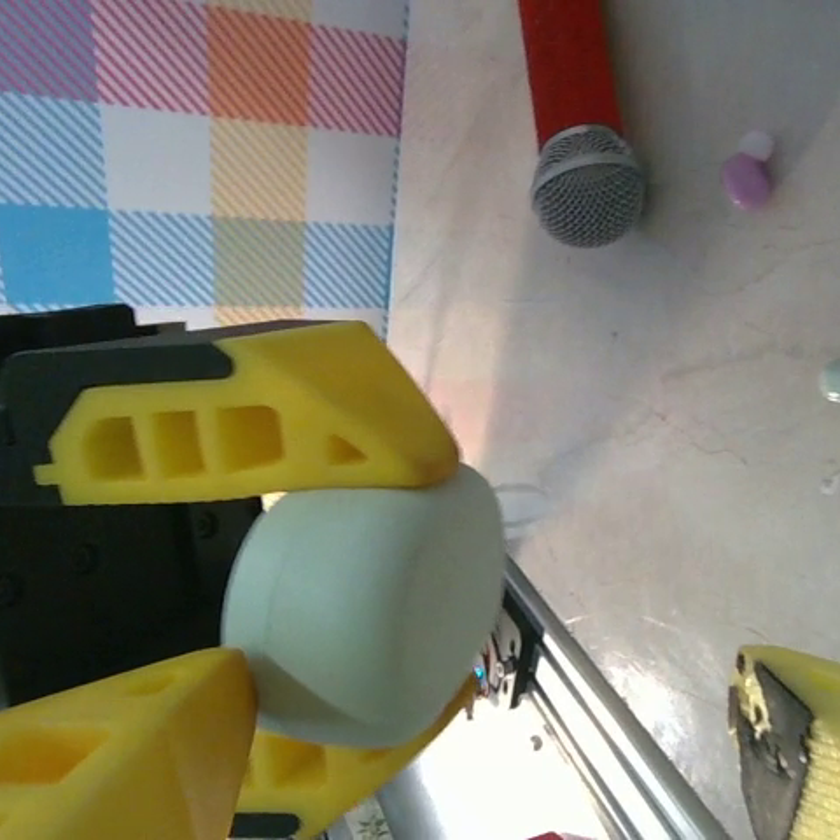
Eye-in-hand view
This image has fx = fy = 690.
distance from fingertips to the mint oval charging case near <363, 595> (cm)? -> about 2.1 centimetres
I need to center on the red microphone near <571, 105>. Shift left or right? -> right
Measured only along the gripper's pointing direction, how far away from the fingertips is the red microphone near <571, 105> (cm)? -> about 26.8 centimetres
